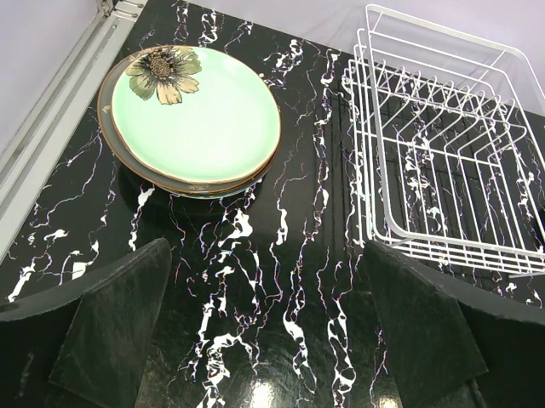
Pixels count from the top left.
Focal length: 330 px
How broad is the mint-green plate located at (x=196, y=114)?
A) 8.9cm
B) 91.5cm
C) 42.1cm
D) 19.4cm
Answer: D)
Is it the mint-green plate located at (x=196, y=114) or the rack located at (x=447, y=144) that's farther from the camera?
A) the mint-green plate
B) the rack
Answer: B)
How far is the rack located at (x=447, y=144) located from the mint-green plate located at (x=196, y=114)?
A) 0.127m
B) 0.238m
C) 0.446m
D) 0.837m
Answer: C)
